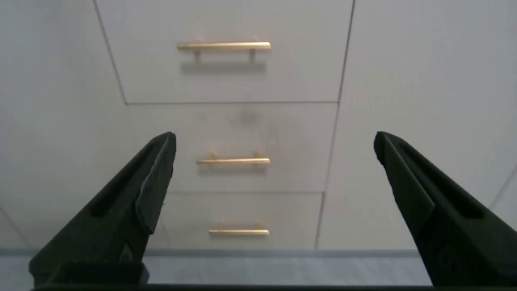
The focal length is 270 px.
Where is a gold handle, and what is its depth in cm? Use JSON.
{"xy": [250, 45], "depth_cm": 40.7}
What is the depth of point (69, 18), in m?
0.39
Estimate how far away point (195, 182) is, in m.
0.58
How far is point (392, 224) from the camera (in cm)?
67.8
